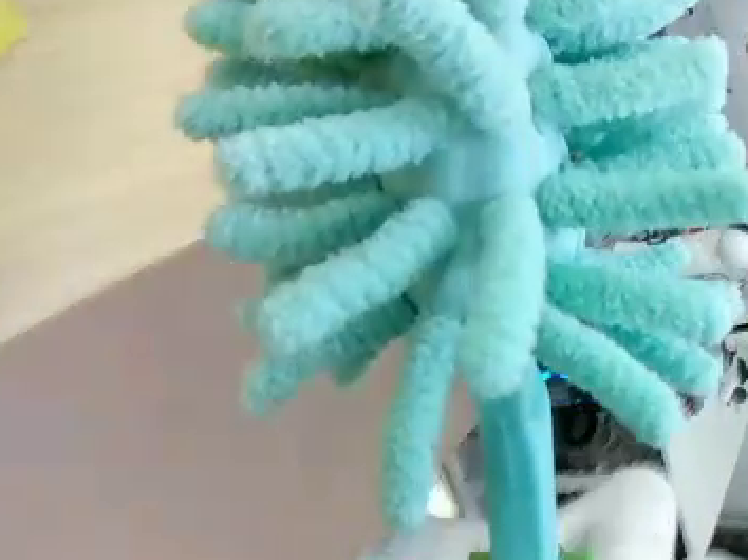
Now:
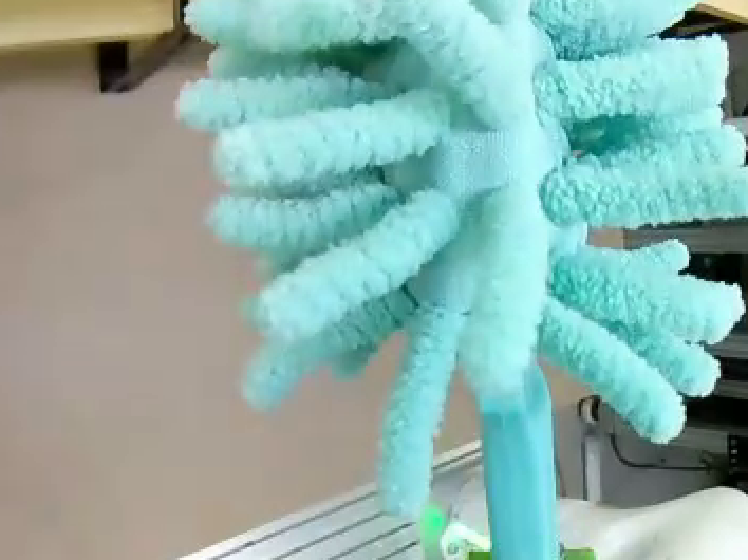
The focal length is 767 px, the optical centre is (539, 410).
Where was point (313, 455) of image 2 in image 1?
out of view
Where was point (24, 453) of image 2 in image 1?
out of view
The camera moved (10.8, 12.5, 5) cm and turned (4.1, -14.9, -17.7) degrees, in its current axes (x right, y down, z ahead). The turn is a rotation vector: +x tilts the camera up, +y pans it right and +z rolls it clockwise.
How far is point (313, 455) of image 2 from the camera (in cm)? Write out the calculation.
Match in image 1: out of view, so can't triangulate
Depth ≈ 70.3 cm
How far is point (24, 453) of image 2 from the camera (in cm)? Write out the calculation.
Match in image 1: out of view, so can't triangulate
Depth ≈ 49.9 cm
